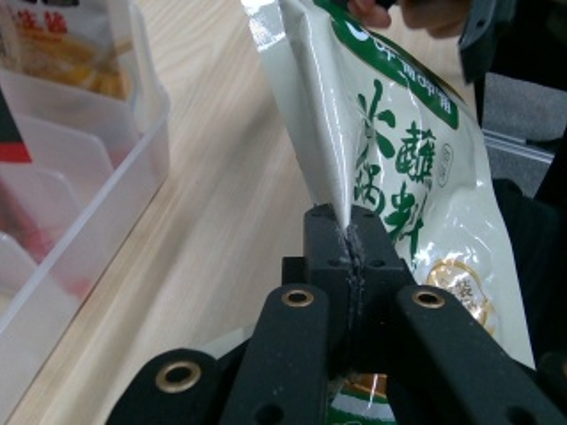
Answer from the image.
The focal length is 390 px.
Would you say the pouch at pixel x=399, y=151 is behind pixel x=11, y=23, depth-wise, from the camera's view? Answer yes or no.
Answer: No
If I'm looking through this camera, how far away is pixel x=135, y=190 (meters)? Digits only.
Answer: 0.196
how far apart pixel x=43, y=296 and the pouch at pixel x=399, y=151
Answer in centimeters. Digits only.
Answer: 14.2
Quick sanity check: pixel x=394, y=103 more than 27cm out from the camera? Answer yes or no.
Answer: No
